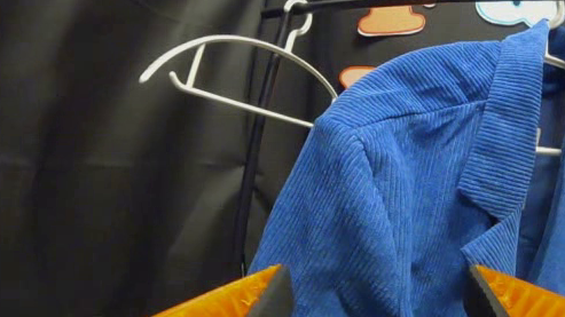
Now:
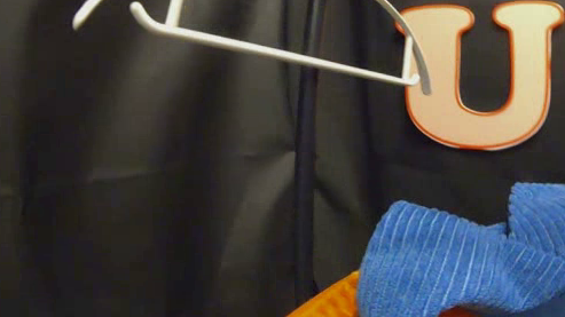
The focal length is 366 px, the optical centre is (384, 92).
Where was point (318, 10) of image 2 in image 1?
[270, 79]
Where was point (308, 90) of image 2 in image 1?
[261, 122]
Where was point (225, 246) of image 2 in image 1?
[177, 233]
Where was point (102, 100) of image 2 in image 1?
[107, 106]
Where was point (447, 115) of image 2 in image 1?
hidden
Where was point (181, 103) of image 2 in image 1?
[163, 116]
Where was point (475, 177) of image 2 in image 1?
hidden
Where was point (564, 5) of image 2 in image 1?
hidden
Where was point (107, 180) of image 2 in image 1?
[100, 167]
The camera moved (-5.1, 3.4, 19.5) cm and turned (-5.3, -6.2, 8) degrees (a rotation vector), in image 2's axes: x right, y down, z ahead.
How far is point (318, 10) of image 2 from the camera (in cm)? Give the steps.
In image 1: (270, 79)
Lens distortion: too large to triangulate
Depth by eye ≈ 31.6 cm
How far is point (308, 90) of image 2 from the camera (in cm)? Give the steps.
In image 1: (261, 122)
Lens distortion: too large to triangulate
Depth by eye ≈ 31.5 cm
